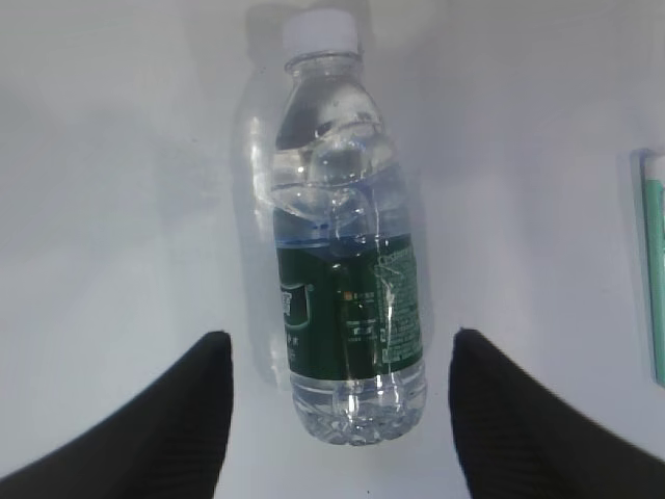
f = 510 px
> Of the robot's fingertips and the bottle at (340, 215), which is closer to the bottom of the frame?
the robot's fingertips
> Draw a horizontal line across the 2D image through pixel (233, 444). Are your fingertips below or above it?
above
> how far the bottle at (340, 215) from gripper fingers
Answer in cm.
~8.9 centimetres
